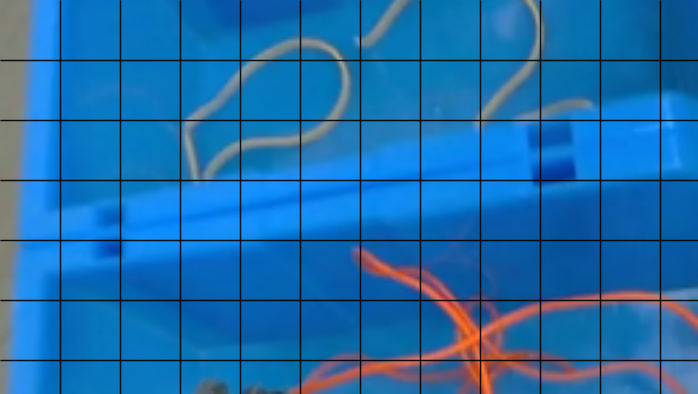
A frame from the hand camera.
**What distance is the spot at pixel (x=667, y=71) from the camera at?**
approximately 13.6 inches

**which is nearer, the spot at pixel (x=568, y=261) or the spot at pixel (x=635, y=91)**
the spot at pixel (x=568, y=261)

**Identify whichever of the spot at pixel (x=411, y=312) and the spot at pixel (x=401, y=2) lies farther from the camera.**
the spot at pixel (x=401, y=2)

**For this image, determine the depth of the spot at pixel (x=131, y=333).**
approximately 12.1 inches

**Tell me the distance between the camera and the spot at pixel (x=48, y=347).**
approximately 10.3 inches

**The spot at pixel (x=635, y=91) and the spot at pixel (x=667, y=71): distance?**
approximately 0.5 inches

